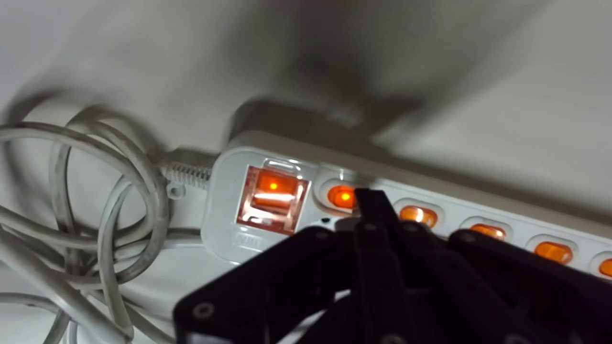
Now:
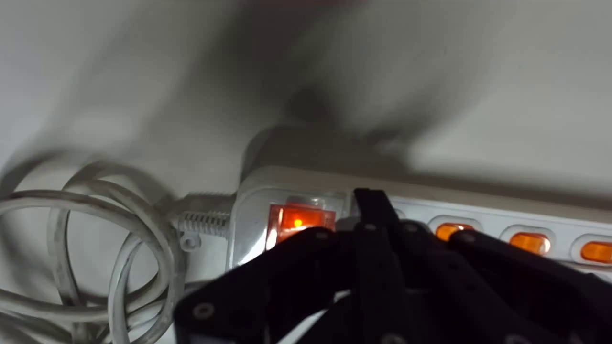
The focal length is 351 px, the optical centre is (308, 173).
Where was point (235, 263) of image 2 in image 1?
[212, 217]
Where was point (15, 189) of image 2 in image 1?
[23, 119]
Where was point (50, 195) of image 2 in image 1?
[52, 129]
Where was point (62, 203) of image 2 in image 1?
[62, 138]
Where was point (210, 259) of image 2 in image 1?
[192, 209]
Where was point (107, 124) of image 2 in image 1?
[110, 70]
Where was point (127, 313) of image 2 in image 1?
[115, 247]
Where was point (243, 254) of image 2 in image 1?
[219, 208]
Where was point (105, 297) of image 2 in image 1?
[96, 229]
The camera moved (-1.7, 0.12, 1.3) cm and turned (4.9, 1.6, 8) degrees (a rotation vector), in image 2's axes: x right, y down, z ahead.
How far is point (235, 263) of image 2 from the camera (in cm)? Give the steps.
Match in image 1: (212, 217)
Lens distortion: small
Corrected for the turn = (212, 217) rotated by (-4.9, -1.6, -8) degrees = (209, 262)
Parallax in x = 209 − 235 = -26 px
Pixels from centre = 209 − 308 = -99 px
Depth = (focal length × move right − pixels from centre × move ahead) / parallax = (351 × (-1.7) − (-99) × 1.3) / (-26) = (-596.7 − (-128.7)) / (-26) = -468 / (-26) = 18.0 cm
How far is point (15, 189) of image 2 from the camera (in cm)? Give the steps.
Match in image 1: (23, 119)
Lens distortion: small
Corrected for the turn = (23, 119) rotated by (-4.9, -1.6, -8) degrees = (5, 190)
Parallax in x = 5 − 15 = -10 px
Pixels from centre = 5 − 308 = -303 px
Depth = (focal length × move right − pixels from centre × move ahead) / parallax = (351 × (-1.7) − (-303) × 1.3) / (-10) = (-596.7 − (-393.9)) / (-10) = -202.8 / (-10) = 20.3 cm
